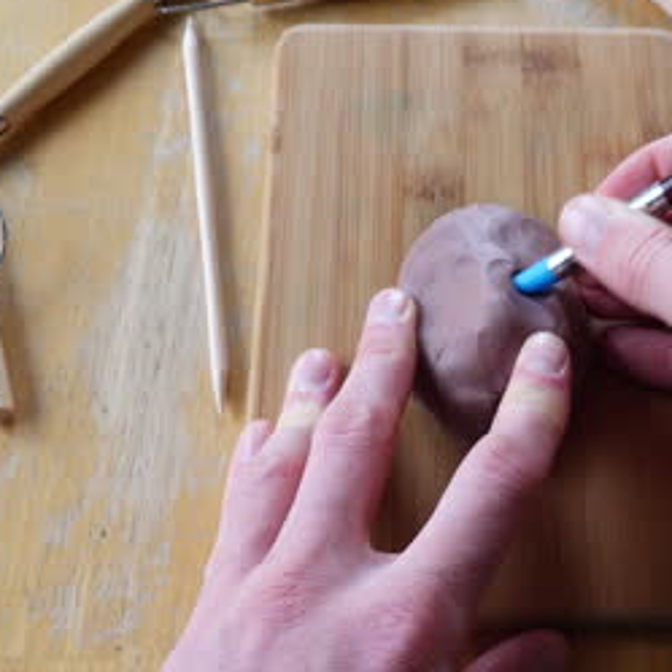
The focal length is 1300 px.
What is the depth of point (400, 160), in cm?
49.5
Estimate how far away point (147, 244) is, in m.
0.51
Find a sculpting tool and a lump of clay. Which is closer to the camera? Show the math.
Sculpting tool: at (206, 211), depth ~ 50.5 cm
Lump of clay: at (481, 311), depth ~ 43.2 cm
Depths: 43.2 < 50.5
Closer to the camera: lump of clay
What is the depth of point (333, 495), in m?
0.40
